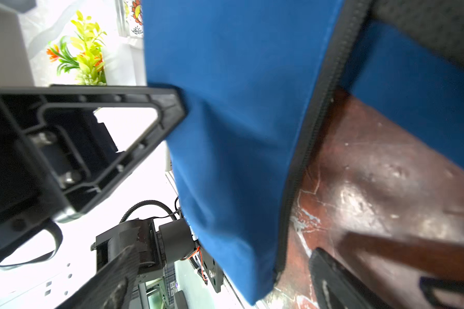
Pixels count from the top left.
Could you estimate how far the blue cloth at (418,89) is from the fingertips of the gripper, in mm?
105mm
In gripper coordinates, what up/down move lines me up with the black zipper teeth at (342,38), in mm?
95mm up
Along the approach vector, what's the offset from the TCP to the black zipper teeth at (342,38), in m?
0.018m
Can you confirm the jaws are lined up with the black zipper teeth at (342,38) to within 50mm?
no
